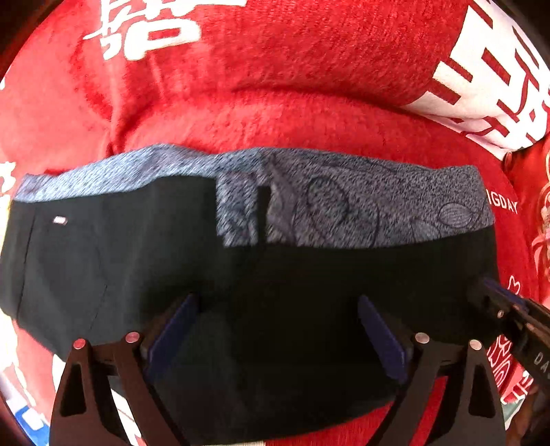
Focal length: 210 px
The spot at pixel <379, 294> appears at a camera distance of 11.4 cm.
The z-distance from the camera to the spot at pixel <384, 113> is 17.8 cm.
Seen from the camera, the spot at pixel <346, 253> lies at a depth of 12.4 cm.
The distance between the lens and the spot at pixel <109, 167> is 13.9 cm.
